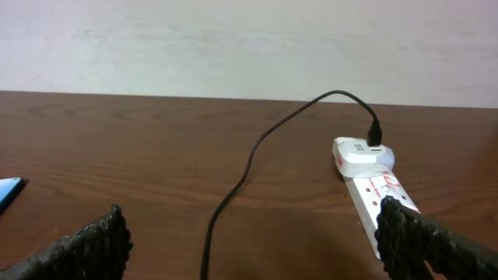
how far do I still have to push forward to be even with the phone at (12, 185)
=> 20.6cm
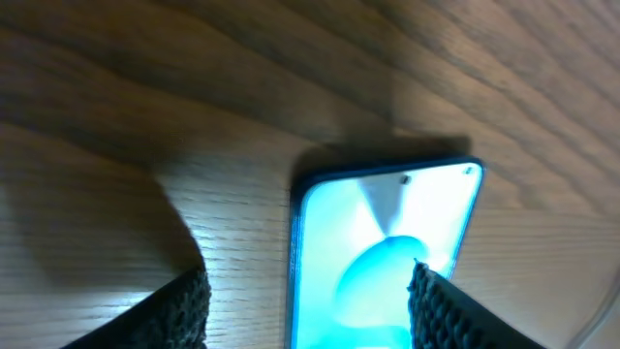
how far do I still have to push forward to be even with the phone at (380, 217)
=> 1.6cm
